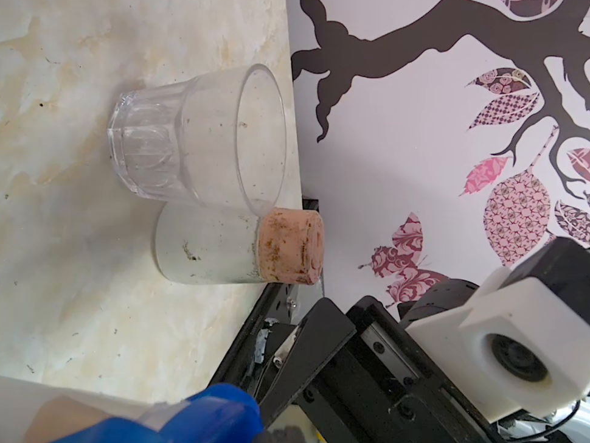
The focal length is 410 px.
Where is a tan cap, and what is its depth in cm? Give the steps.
Pixel: (288, 230)
Opposite edges: (288, 282), (293, 209)
Apparent size = √((293 - 288)² + (282 - 209)²) = 73 px
Real size ≈ 4.7 cm
Distance from the camera = focal length · real size / apparent size = 410 · 4.7 / 73 = 26.4 cm
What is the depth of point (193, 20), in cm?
33.9
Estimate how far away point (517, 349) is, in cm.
13.6
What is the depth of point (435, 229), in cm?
70.5
